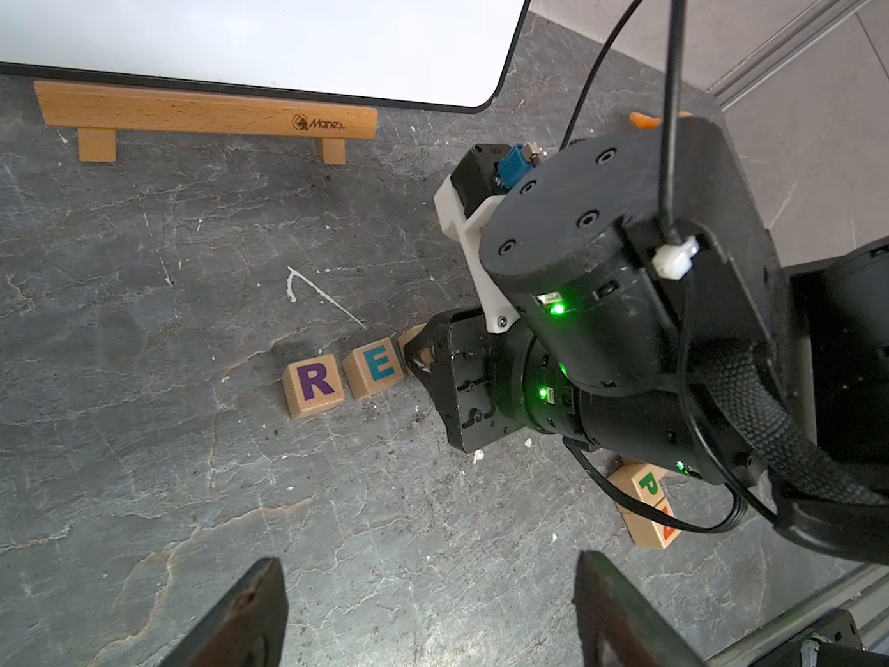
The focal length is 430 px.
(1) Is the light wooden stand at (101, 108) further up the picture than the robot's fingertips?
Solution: yes
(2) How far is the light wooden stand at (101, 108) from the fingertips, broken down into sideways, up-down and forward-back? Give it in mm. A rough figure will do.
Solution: left: 177 millimeters, up: 89 millimeters, forward: 197 millimeters
